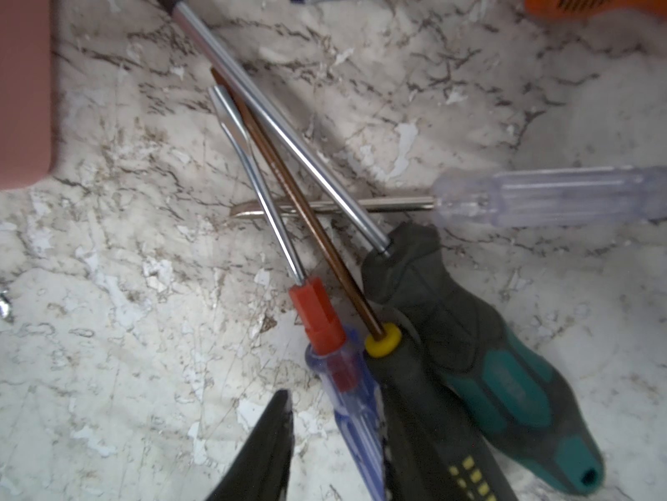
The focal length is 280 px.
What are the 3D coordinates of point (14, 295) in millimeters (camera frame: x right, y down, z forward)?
(-117, 15, 99)

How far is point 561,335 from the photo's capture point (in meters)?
0.114

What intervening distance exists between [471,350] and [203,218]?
0.096 meters

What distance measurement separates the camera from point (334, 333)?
9.3cm

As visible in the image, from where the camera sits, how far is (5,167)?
0.076 meters

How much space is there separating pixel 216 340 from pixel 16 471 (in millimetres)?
102

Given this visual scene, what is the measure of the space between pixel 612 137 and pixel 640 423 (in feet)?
0.378

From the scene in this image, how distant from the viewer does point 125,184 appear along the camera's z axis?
0.094 meters

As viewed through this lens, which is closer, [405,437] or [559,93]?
[405,437]

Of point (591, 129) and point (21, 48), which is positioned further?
point (591, 129)

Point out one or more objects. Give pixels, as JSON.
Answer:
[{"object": "black handle", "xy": [459, 469]}, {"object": "blue-handled screwdriver", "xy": [342, 390]}]

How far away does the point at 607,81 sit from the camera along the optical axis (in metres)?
0.096

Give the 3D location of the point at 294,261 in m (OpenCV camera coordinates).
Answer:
(-0.014, 0.004, 0.099)

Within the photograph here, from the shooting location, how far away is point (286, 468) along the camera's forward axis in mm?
91

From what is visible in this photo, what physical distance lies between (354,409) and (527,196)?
9.2 cm

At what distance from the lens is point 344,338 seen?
96mm

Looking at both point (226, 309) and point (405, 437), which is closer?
point (405, 437)

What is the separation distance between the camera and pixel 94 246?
9.7 centimetres
